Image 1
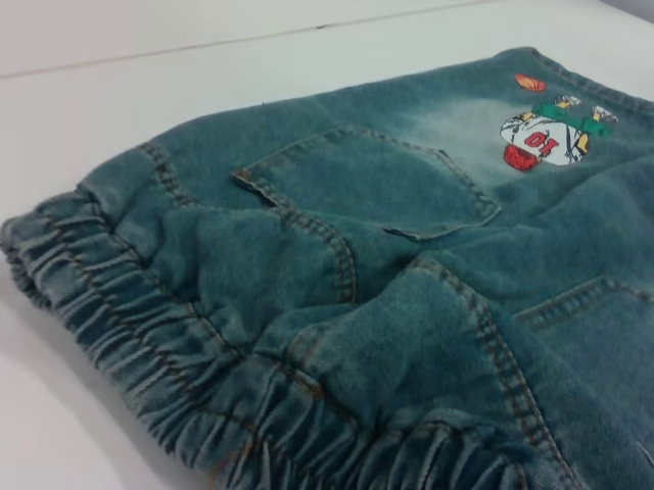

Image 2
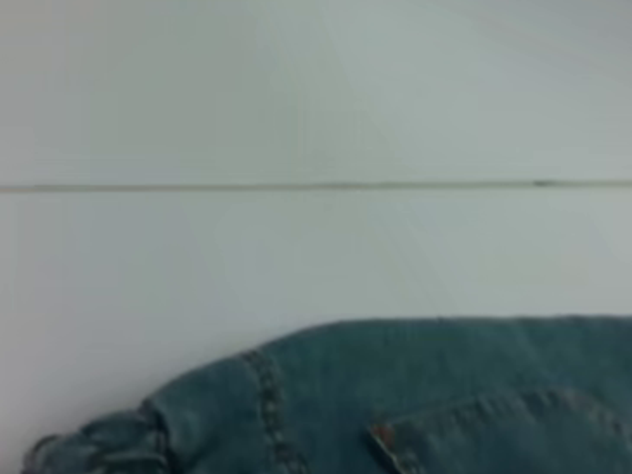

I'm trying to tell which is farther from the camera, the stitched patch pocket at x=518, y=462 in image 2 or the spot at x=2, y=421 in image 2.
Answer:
the stitched patch pocket at x=518, y=462 in image 2
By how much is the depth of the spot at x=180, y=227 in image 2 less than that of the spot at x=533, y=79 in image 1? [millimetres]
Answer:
125 mm
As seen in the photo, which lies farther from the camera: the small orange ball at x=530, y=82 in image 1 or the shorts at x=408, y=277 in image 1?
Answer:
the small orange ball
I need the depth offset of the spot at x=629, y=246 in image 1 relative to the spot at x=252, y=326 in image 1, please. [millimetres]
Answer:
89 mm
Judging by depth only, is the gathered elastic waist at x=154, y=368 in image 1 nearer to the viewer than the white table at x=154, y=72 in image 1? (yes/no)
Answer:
yes
